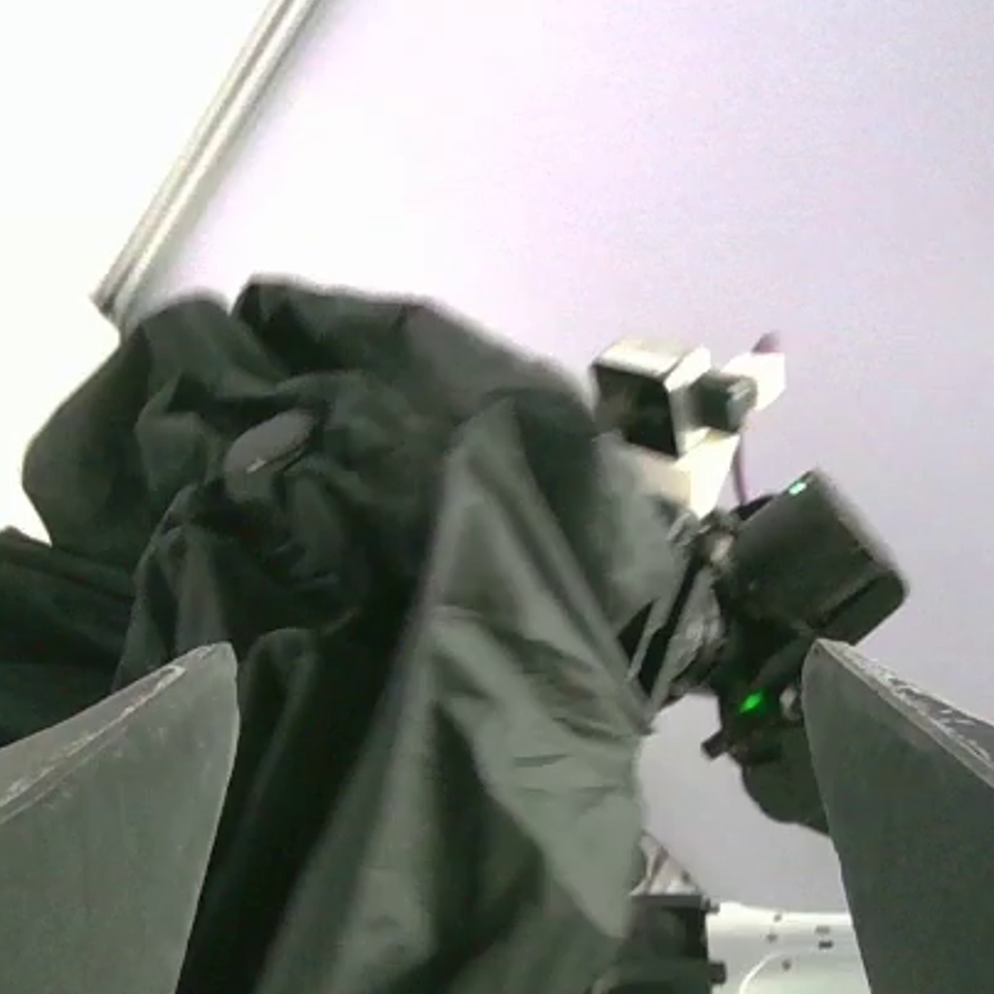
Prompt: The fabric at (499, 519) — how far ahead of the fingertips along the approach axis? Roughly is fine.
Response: 7 centimetres from the fingertips.

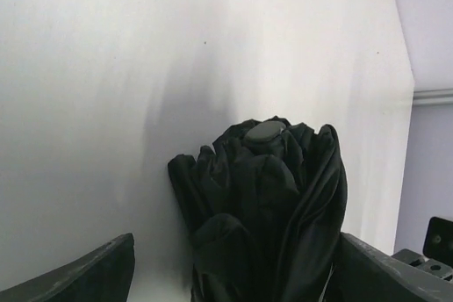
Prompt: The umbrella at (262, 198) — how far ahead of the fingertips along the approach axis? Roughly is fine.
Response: 1 centimetre from the fingertips.

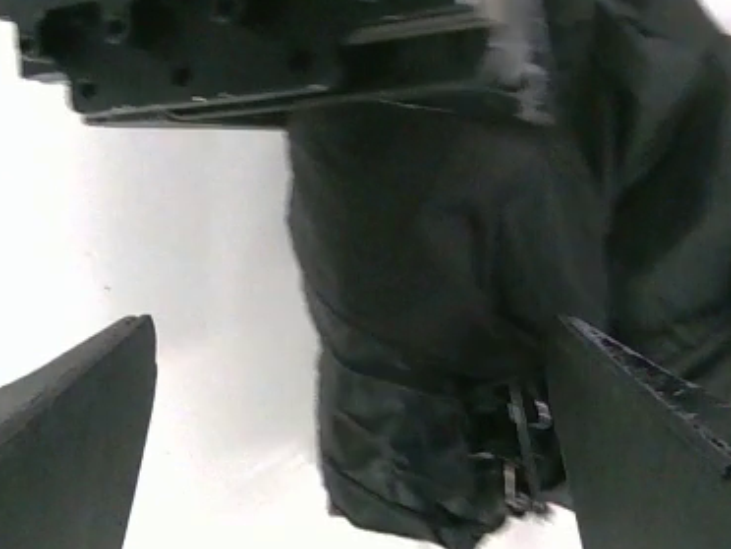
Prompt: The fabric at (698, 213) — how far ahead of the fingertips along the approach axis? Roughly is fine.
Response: 5 centimetres from the fingertips.

